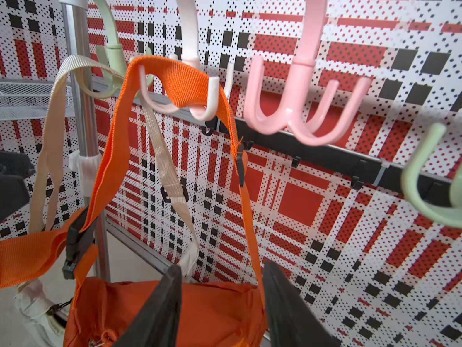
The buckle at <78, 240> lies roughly fifteen centimetres from the fingertips.
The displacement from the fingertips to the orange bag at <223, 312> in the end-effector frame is zero centimetres to the right, twenty-one centimetres down and ten centimetres forward.
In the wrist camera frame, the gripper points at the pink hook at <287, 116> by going up.
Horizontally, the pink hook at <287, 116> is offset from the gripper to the right.
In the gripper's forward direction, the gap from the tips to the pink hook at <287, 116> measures five centimetres.
